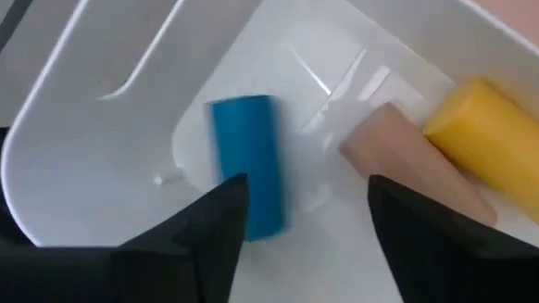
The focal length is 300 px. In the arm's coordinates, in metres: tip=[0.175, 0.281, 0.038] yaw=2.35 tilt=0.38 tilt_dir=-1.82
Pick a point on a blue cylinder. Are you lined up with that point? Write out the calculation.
Blue cylinder: pixel (244, 121)
Where the gripper would land: (320, 174)
Error right in the picture ≈ -0.029 m
Error up in the picture ≈ 0.026 m
Picture right, in the arm's axes = (cos(yaw), sin(yaw)) = (cos(2.35), sin(2.35)) = (-0.703, 0.711)
Picture up, in the arm's axes = (-sin(yaw), cos(yaw)) = (-0.711, -0.703)
Move = error right * picture right + error up * picture up = -0.029 * (-0.703, 0.711) + 0.026 * (-0.711, -0.703) = (0.002, -0.039) m
New position = tip + move = (0.175, 0.281) + (0.002, -0.039) = (0.177, 0.242) m
Length of the move = sqrt(0.002^2 + (-0.039)^2) = 0.039 m
Lined up (within 0.02 m)? 0.039 >= 0.02, so no
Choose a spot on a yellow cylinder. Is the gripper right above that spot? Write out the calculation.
Yellow cylinder: pixel (489, 136)
Where the gripper would land: (320, 174)
Error right in the picture ≈ 0.064 m
Error up in the picture ≈ 0.020 m
Picture right, in the arm's axes = (cos(yaw), sin(yaw)) = (cos(2.35), sin(2.35)) = (-0.703, 0.711)
Picture up, in the arm's axes = (-sin(yaw), cos(yaw)) = (-0.711, -0.703)
Move = error right * picture right + error up * picture up = 0.064 * (-0.703, 0.711) + 0.020 * (-0.711, -0.703) = (-0.059, 0.031) m
New position = tip + move = (0.175, 0.281) + (-0.059, 0.031) = (0.116, 0.312) m
Length of the move = sqrt((-0.059)^2 + 0.031^2) = 0.067 m
Lined up (within 0.02 m)? 0.067 >= 0.02, so no
